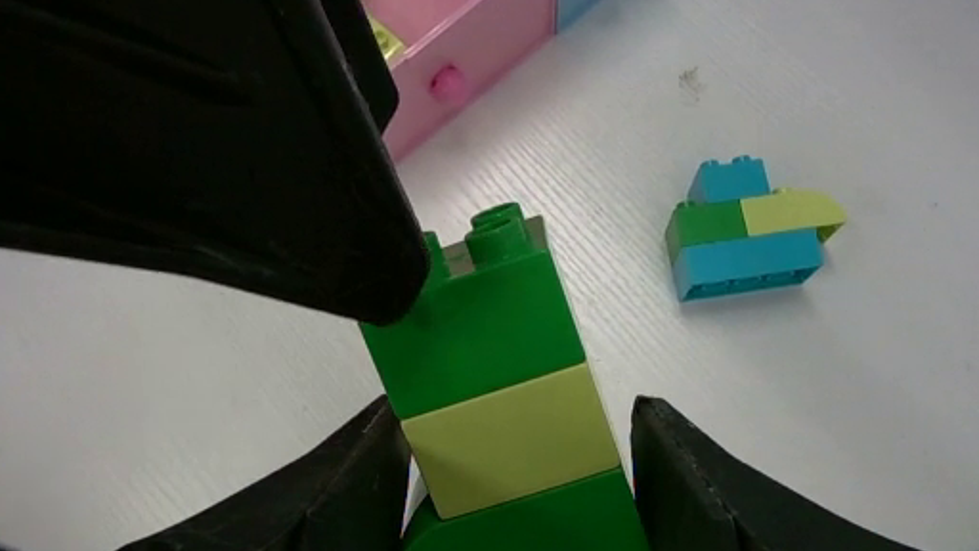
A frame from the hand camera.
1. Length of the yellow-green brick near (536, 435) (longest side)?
3.1 centimetres.
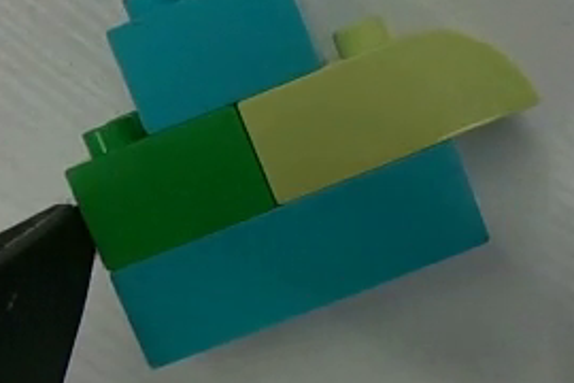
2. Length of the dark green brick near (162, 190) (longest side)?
3.1 centimetres.
